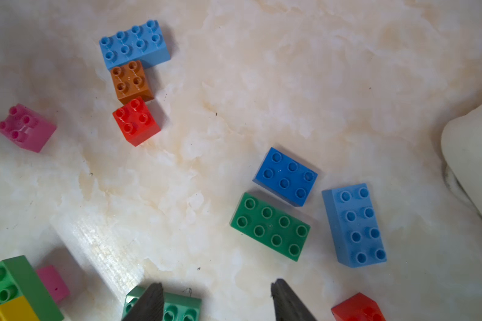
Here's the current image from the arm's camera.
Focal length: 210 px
**Along the gripper's forward direction, how far do the fingertips have left to the loose pink brick at (x=26, y=126)?
A) 9.0 inches B) 5.4 inches**
B

**Sideways adjustment for the loose pink brick at (x=26, y=126)?
A) left 7.5 inches B) right 7.5 inches**
A

**As viewed from the wrist camera, by how much is the small green brick at (x=182, y=320) above or below the gripper's line?
A) down 3.4 inches B) up 3.4 inches**
A

**What vertical jog, in the end effector's frame, puts the fingertips in line with the loose pink brick at (x=26, y=126)?
A) up 1.6 inches B) down 1.6 inches**
A

**How far do the fingertips need to slide left or right to match up with the small green brick at (x=182, y=320)?
A) right 1.2 inches B) left 1.2 inches**
B

**Please tell me the depth of the small green brick at (x=182, y=320) as seen from the camera.
A) 3.3 inches B) 6.8 inches C) 1.6 inches**
B

